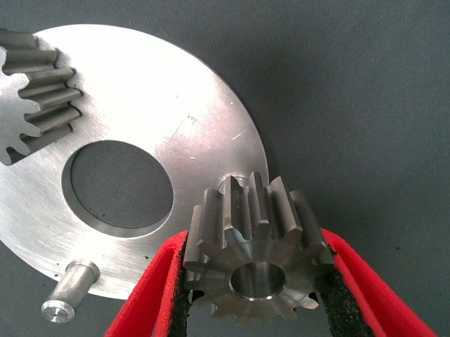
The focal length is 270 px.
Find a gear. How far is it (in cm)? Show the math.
Pixel: (256, 254)
Edges: (187, 237), (333, 264)
Apparent size = √((333 - 187)² + (264 - 237)²) = 148 px
Real size ≈ 4.2 cm
Depth = focal length · real size / apparent size = 270 · 4.2 / 148 = 7.7 cm
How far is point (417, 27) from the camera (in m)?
0.104
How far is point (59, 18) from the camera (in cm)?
10.2
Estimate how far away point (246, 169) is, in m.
0.120
